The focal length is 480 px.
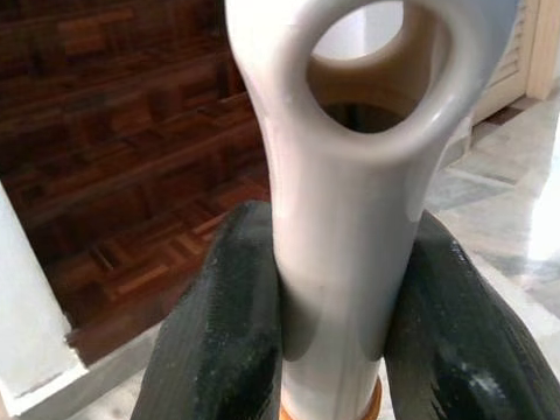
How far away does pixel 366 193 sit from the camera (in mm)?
58

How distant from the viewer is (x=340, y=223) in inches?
2.38

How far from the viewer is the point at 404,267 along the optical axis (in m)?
0.071

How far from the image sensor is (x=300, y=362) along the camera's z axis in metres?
0.084

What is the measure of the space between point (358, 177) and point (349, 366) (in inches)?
1.62

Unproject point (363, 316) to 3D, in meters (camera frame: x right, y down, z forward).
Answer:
(0.013, 0.016, 0.073)

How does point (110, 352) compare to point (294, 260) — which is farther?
point (110, 352)

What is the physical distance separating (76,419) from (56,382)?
96mm

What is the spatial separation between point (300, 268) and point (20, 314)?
935 mm

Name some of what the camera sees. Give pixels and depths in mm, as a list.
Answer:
- cream broom handle [356,205]: 59 mm

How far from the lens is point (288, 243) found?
0.067 m

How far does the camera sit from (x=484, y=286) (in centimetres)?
7.0

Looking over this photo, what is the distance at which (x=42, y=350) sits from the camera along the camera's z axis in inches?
35.97

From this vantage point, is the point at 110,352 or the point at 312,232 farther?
the point at 110,352

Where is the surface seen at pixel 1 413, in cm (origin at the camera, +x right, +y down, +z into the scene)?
(-57.5, 42.1, 102.4)

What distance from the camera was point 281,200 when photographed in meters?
0.064
